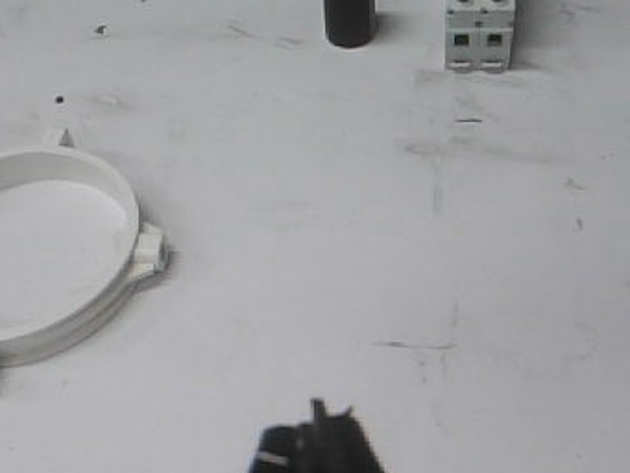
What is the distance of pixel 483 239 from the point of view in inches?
17.31

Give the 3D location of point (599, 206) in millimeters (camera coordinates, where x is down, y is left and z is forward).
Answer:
(-15, -139, 448)

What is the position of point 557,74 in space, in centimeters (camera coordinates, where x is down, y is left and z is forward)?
(-9.0, -13.5, 51.2)

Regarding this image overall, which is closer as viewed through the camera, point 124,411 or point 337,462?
point 337,462

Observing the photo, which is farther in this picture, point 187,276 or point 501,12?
point 501,12

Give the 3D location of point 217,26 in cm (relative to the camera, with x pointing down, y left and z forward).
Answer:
(-13.0, 6.1, 56.3)

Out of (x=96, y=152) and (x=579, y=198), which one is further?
(x=96, y=152)

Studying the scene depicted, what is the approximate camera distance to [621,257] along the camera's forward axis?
1.399 feet

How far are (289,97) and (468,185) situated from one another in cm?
12.0

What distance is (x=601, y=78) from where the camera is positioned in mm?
507

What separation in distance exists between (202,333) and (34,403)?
80 millimetres

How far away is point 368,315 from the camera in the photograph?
41.7 centimetres

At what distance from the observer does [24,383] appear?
0.407 metres

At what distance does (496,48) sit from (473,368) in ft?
0.648

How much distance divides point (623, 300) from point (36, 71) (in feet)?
1.180

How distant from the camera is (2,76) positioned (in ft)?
1.794

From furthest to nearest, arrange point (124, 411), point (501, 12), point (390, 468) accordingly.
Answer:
point (501, 12) > point (124, 411) > point (390, 468)

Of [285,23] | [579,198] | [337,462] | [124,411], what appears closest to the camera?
[337,462]

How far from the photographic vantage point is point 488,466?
364 millimetres

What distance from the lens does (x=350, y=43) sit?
0.538 meters

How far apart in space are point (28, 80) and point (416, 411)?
0.315m

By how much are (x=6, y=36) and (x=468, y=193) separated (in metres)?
0.311

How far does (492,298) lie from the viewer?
41.7 cm
